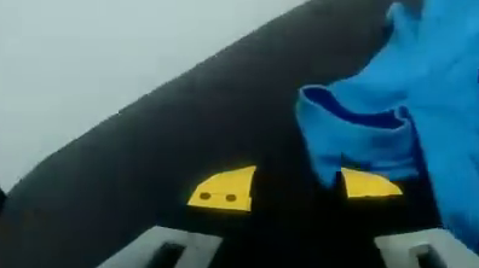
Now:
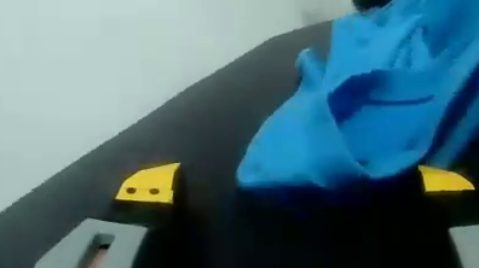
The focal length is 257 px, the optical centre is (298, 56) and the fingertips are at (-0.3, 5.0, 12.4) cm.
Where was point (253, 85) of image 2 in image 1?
[340, 30]
